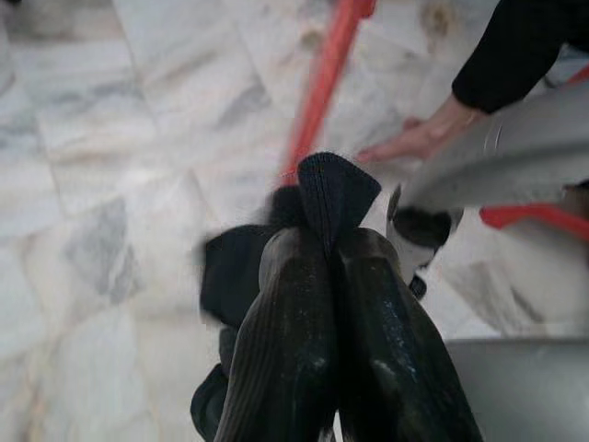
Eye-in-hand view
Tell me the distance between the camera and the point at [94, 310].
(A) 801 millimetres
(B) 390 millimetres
(A) 801 millimetres
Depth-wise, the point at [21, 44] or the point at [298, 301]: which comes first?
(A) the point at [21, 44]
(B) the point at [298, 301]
(B) the point at [298, 301]
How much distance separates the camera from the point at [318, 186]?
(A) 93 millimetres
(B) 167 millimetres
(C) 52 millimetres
(A) 93 millimetres
